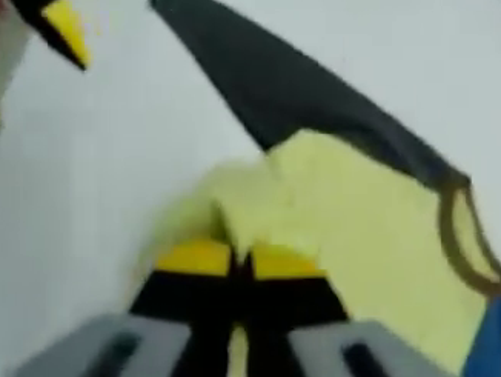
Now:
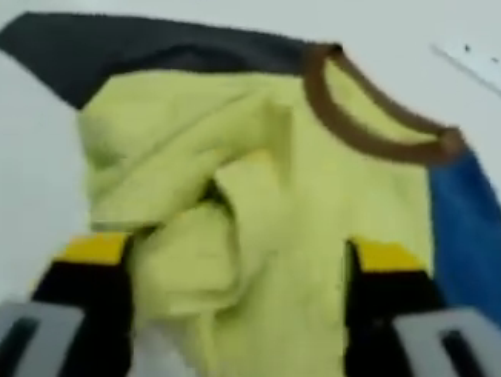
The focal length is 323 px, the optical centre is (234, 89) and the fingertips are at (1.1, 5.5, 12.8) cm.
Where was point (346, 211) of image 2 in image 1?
[432, 309]
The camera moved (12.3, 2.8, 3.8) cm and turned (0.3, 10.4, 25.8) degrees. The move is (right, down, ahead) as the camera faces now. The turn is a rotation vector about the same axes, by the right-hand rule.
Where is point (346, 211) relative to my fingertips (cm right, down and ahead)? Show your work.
Same point in image 1: (432, 309)
Lens distortion: too large to triangulate
Depth ≈ 17.1 cm
Right of the camera ≈ 6.5 cm
Down from the camera ≈ 7.1 cm
From the fingertips = (right, down, depth) − fingertips = (6.5, 7.1, 17.1) − (1.1, 5.5, 12.8) = (5.4, 1.6, 4.3) cm
Would the fingertips close on that exact spot? no
